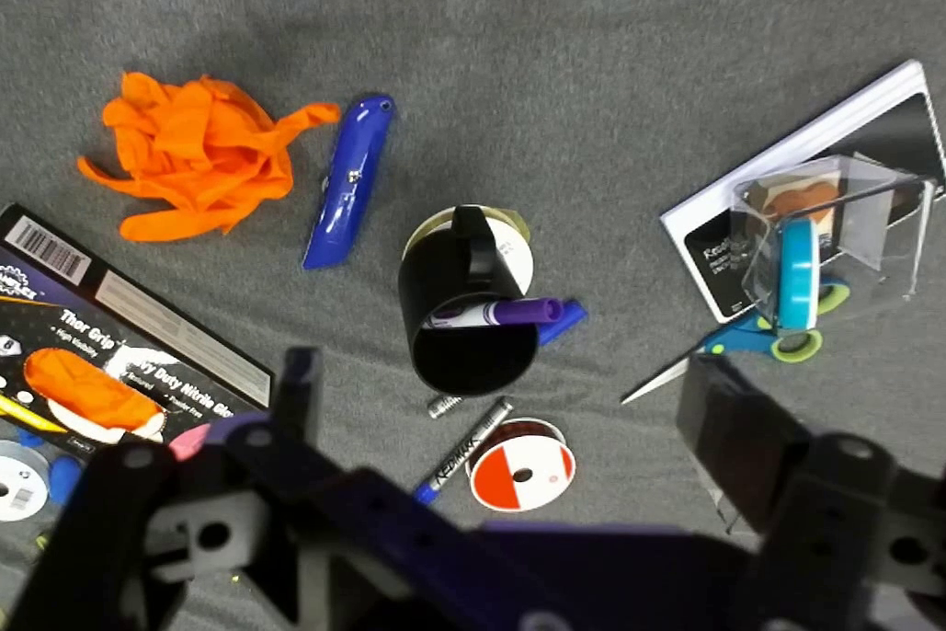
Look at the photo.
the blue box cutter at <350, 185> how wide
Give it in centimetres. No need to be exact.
approximately 3 centimetres

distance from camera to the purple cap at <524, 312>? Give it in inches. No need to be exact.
approximately 15 inches

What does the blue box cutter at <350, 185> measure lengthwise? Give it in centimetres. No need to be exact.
approximately 13 centimetres

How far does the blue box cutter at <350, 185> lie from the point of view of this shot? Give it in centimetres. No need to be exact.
approximately 49 centimetres

